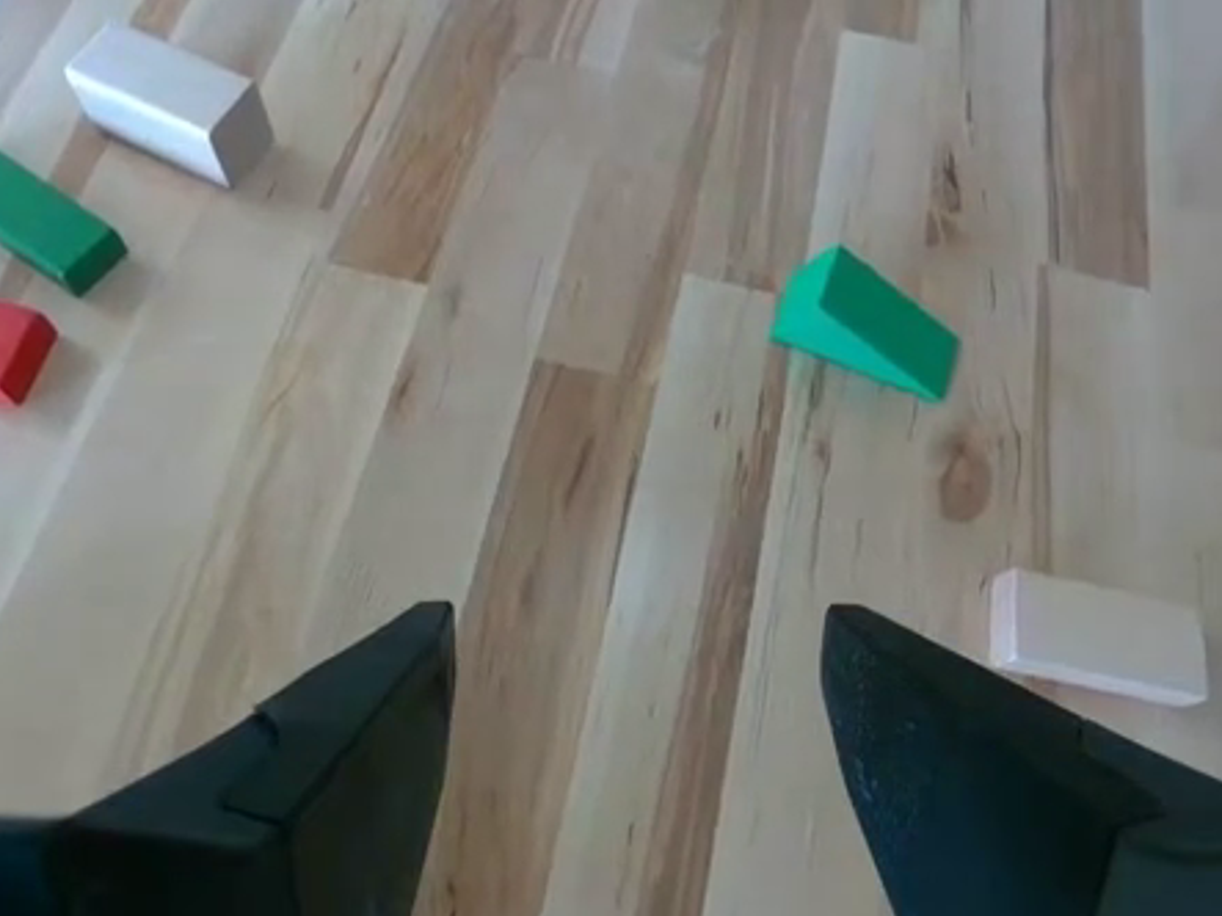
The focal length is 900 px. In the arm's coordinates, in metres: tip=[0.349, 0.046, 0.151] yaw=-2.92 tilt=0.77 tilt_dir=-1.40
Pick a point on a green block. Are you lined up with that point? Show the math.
Green block: pixel (34, 222)
Going straight down, the gripper lands at: (580, 791)
Offset right in the picture ≈ -0.190 m
Offset up in the picture ≈ 0.183 m
Picture right, in the arm's axes = (cos(yaw), sin(yaw)) = (cos(-2.92), sin(-2.92)) = (-0.976, -0.220)
Picture up, in the arm's axes = (-sin(yaw), cos(yaw)) = (0.220, -0.976)
Move = offset right · picture right + offset up · picture up = -0.190 · (-0.976, -0.220) + 0.183 · (0.220, -0.976) = (0.226, -0.137) m
Target = tip + move = (0.349, 0.046) + (0.226, -0.137) = (0.575, -0.091) m
Distance to move = √(0.226² + (-0.137)²) = 0.264 m
Lined up (within 0.02 m)? 0.264 ≥ 0.02, so no
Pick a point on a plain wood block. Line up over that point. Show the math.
Plain wood block: pixel (1082, 635)
Going straight down, the gripper lands at: (580, 791)
Offset right in the picture ≈ 0.154 m
Offset up in the picture ≈ 0.044 m
Picture right, in the arm's axes = (cos(yaw), sin(yaw)) = (cos(-2.92), sin(-2.92)) = (-0.976, -0.220)
Picture up, in the arm's axes = (-sin(yaw), cos(yaw)) = (0.220, -0.976)
Move = offset right · picture right + offset up · picture up = 0.154 · (-0.976, -0.220) + 0.044 · (0.220, -0.976) = (-0.141, -0.077) m
Target = tip + move = (0.349, 0.046) + (-0.141, -0.077) = (0.208, -0.031) m
Distance to move = √((-0.141)² + (-0.077)²) = 0.161 m
Lined up to begin with (within 0.02 m)? 0.161 ≥ 0.02, so no
